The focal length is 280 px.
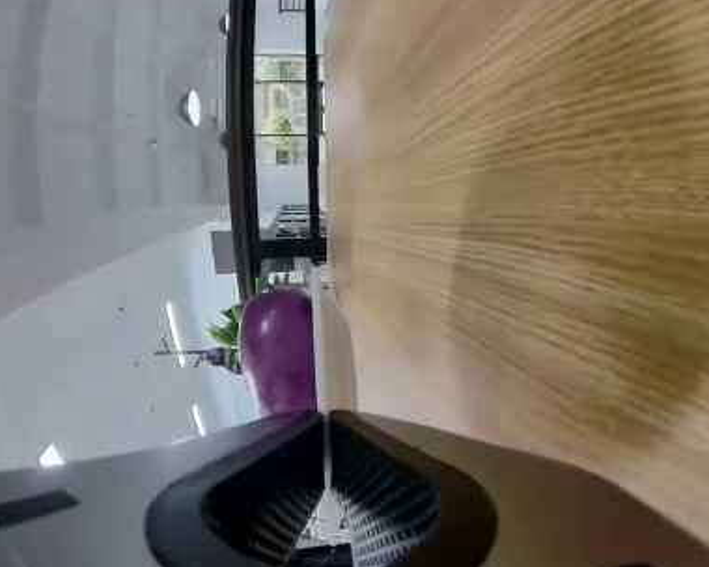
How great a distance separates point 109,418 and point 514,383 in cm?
467.2

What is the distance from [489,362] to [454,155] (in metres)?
0.115

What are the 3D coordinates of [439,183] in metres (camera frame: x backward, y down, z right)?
(-0.172, -0.063, 0.055)

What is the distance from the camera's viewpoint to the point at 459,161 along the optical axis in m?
0.147

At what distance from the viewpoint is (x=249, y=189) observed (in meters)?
0.687

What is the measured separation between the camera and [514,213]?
115 millimetres

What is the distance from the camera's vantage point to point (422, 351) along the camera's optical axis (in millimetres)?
215

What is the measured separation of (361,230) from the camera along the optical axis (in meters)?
0.367

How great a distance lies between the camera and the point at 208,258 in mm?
4804

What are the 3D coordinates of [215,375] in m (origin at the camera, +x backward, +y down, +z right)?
(-5.403, 1.990, -2.908)

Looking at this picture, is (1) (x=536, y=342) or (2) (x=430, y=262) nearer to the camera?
(1) (x=536, y=342)

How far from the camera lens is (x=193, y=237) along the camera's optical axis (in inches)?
181.54

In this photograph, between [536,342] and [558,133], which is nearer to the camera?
[558,133]

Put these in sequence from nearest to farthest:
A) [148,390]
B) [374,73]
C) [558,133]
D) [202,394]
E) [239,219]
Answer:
[558,133] < [374,73] < [239,219] < [148,390] < [202,394]

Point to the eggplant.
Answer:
[278, 347]

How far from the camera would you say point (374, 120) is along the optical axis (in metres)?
0.275

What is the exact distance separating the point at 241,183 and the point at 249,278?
0.264 metres

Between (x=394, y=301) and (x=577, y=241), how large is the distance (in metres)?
0.191
